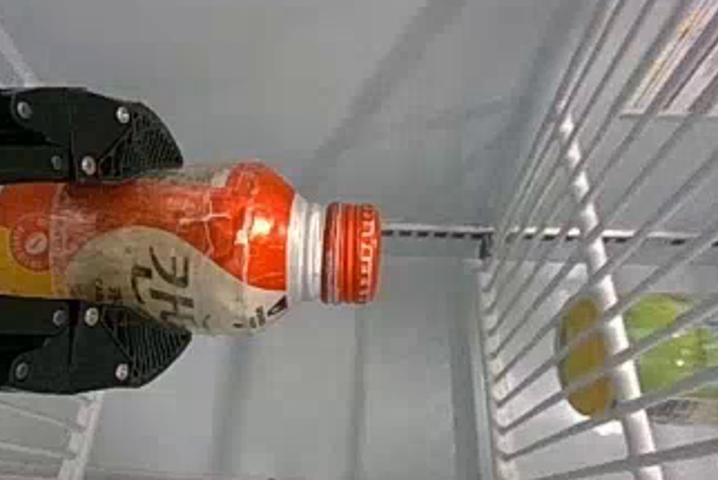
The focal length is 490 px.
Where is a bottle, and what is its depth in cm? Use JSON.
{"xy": [197, 244], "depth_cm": 12.6}
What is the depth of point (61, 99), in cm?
12.0
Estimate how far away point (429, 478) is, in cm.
33.5
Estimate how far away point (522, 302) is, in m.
0.365
